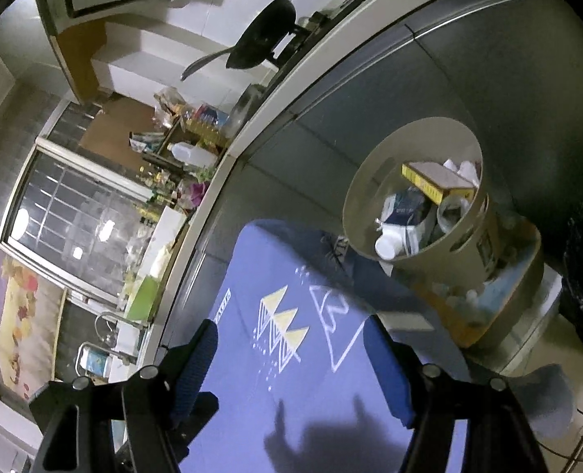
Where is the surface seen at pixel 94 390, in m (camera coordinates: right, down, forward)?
(-0.073, 0.055, 0.058)

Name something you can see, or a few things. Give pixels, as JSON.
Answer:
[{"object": "window", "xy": [79, 221]}, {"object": "wall hanging", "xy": [13, 319]}]

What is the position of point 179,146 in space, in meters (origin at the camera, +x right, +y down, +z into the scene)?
(-0.538, -0.446, 1.080)

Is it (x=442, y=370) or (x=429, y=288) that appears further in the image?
(x=429, y=288)

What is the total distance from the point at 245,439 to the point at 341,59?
0.604 m

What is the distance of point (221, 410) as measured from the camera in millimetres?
339

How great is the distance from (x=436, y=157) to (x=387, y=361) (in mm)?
327

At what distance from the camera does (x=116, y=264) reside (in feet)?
4.008

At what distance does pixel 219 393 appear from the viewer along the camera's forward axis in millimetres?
371

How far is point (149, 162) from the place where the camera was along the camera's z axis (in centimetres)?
120.1

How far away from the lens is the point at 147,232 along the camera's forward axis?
1235mm

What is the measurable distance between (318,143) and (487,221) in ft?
1.608

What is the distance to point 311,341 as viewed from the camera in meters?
0.244

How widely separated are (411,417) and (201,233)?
0.859 meters

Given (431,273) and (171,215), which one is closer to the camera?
(431,273)

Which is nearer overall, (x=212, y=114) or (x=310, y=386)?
(x=310, y=386)

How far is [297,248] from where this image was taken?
388mm

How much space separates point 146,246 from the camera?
1.204 meters
